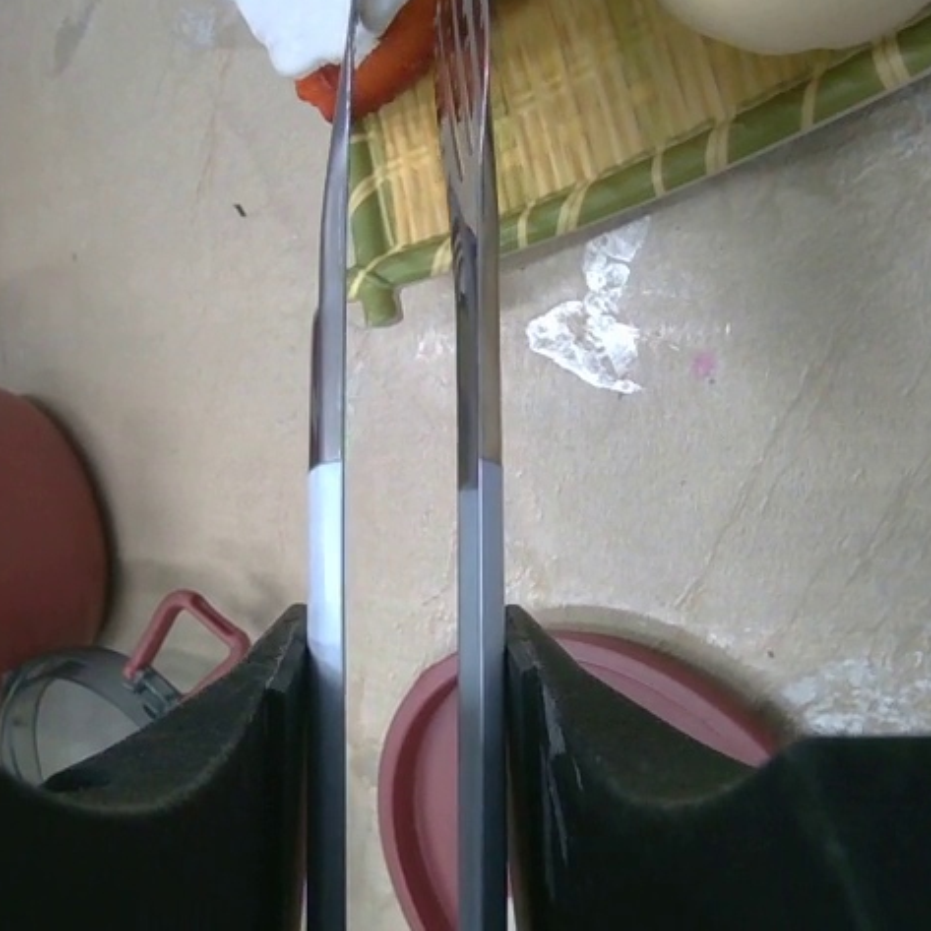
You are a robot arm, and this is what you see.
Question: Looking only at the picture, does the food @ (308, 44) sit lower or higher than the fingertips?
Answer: Higher.

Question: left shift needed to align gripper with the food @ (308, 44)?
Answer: Yes.

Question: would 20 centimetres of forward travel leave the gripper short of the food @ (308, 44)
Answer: No.

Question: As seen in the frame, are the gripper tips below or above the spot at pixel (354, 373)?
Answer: Below.

